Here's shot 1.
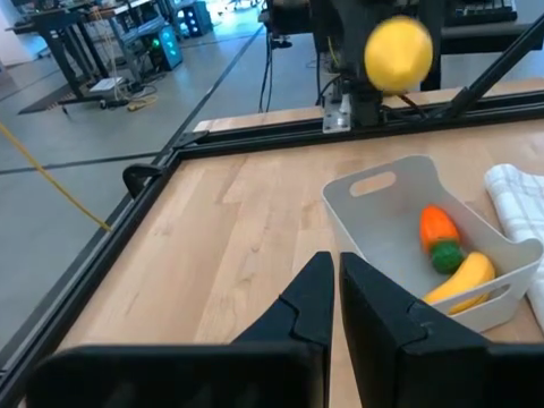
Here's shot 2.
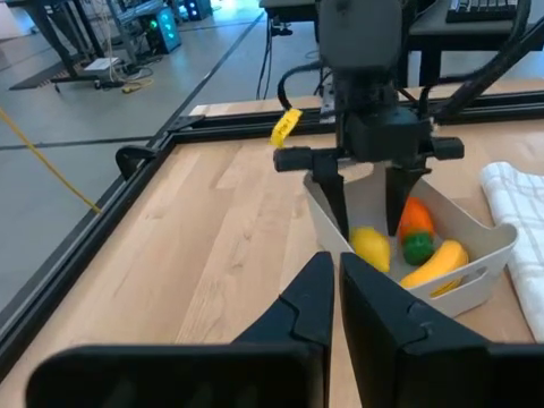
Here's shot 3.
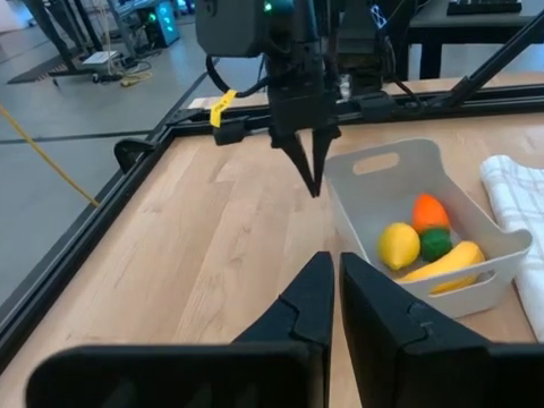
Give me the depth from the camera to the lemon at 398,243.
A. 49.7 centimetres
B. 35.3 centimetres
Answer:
B
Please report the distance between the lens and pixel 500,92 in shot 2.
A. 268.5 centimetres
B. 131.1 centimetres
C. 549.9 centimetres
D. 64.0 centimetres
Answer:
D
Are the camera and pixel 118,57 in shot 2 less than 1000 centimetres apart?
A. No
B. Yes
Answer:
B
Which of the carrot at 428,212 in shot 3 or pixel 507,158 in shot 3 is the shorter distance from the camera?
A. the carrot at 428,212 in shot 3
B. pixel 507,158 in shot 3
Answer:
A
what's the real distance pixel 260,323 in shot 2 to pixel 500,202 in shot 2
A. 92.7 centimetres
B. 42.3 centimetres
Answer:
B
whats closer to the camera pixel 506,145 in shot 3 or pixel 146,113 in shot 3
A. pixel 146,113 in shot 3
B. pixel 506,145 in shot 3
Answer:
B
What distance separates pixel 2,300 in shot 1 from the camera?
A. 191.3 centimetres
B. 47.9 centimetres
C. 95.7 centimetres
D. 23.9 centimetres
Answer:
A
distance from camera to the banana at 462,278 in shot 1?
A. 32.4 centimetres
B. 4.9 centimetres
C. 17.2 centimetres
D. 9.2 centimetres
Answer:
A
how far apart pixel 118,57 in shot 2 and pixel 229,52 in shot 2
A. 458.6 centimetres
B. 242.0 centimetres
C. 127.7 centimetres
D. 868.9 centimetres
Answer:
C
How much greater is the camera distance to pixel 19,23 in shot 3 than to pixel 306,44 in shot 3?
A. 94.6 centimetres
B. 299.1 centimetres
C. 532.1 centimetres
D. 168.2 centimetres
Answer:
C
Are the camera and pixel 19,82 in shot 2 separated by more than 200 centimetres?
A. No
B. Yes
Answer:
B
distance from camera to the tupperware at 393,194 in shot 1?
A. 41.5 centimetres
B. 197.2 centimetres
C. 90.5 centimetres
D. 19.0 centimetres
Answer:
A
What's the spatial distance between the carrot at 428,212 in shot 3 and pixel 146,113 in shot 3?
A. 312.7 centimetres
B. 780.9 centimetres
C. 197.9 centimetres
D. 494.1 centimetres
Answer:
A
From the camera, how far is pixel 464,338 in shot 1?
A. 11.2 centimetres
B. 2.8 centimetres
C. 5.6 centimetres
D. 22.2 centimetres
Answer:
C
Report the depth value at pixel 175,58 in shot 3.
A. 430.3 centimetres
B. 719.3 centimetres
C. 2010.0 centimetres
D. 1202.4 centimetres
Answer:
A
